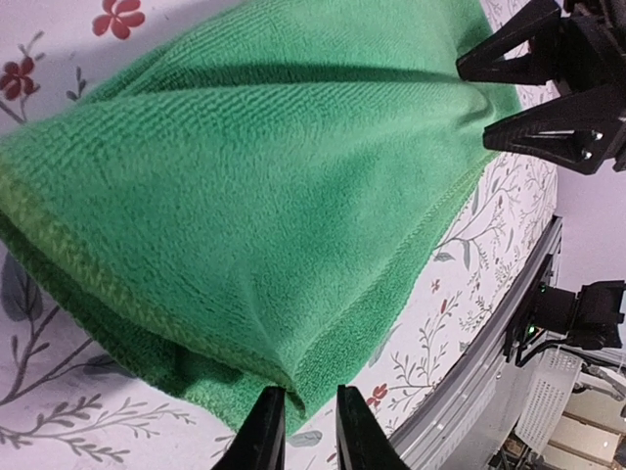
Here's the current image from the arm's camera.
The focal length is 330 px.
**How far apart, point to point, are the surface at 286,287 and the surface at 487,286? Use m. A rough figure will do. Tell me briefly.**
Just about 0.24 m.

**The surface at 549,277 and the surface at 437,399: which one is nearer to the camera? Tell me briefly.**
the surface at 437,399

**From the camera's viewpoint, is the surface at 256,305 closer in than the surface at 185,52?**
No.

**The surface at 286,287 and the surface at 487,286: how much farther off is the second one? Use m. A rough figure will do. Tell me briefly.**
Something like 0.16 m.

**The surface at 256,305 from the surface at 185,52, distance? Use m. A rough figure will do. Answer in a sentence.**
It's about 0.08 m.

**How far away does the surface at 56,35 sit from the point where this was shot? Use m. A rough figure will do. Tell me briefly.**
Approximately 0.07 m.

